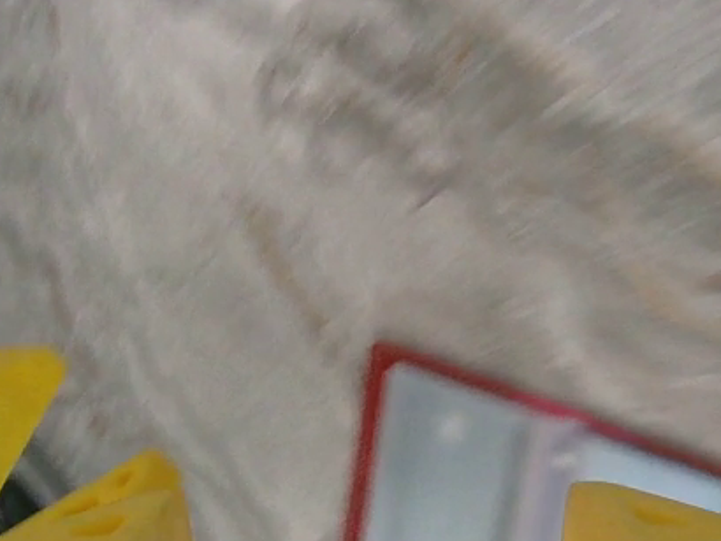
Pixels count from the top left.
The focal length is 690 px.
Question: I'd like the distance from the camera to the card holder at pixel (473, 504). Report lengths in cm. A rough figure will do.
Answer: 24 centimeters

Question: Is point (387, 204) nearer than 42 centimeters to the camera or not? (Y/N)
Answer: Y

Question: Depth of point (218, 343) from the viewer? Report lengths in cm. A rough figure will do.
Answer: 32 centimeters

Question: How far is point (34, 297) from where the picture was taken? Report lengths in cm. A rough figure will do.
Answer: 43 centimeters

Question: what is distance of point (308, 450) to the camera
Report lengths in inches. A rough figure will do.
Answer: 12 inches

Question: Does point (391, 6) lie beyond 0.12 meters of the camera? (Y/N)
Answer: Y

